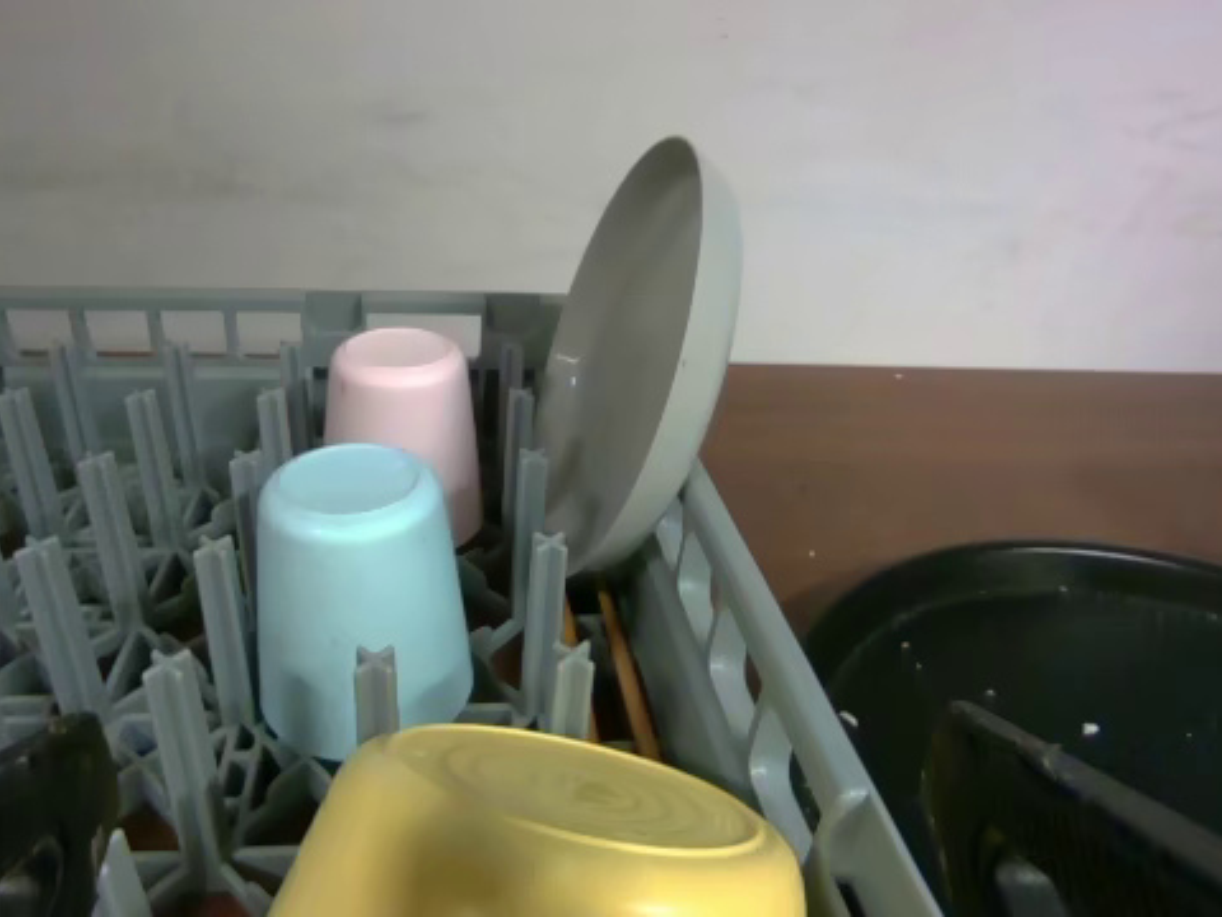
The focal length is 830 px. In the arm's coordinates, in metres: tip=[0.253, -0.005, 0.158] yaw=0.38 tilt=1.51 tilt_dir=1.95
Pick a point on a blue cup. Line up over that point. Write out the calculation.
Blue cup: at (357, 556)
Spot straight below the gripper: below the image
Offset right in the image ≈ -0.044 m
Offset up in the image ≈ 0.125 m
Image right, in the arm's axes = (cos(yaw), sin(yaw)) = (cos(0.38), sin(0.38)) = (0.929, 0.371)
Image up, in the arm's axes = (-sin(yaw), cos(yaw)) = (-0.371, 0.929)
Move = offset right * image right + offset up * image up = -0.044 * (0.929, 0.371) + 0.125 * (-0.371, 0.929) = (-0.087, 0.100) m
Goal = tip + move = (0.253, -0.005) + (-0.087, 0.100) = (0.166, 0.095) m
Distance to move = sqrt((-0.087)^2 + 0.100^2) = 0.133 m
Lined up to begin with (within 0.02 m)? 0.133 >= 0.02, so no
